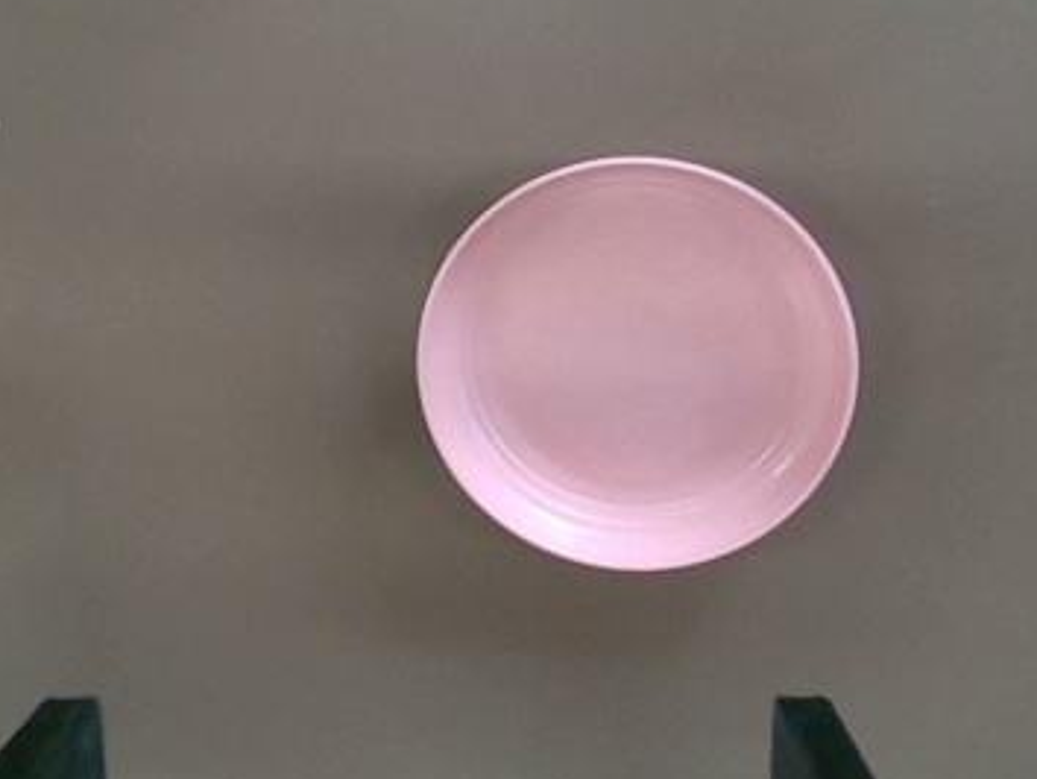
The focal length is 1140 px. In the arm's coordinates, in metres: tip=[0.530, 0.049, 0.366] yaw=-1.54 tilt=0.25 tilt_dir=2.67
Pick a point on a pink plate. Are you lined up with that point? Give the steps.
Pink plate: at (637, 332)
Spot straight below the gripper: (590, 183)
Offset right in the picture ≈ 0.023 m
Offset up in the picture ≈ -0.071 m
Picture right, in the arm's axes = (cos(yaw), sin(yaw)) = (cos(-1.54), sin(-1.54)) = (0.031, -1.000)
Picture up, in the arm's axes = (-sin(yaw), cos(yaw)) = (1.000, 0.031)
Move = offset right * picture right + offset up * picture up = 0.023 * (0.031, -1.000) + (-0.071) * (1.000, 0.031) = (-0.070, -0.025) m
New position = tip + move = (0.530, 0.049) + (-0.070, -0.025) = (0.460, 0.024) m
Distance to move = sqrt((-0.070)^2 + (-0.025)^2) = 0.074 m
Lined up (within 0.02 m)? 0.074 >= 0.02, so no
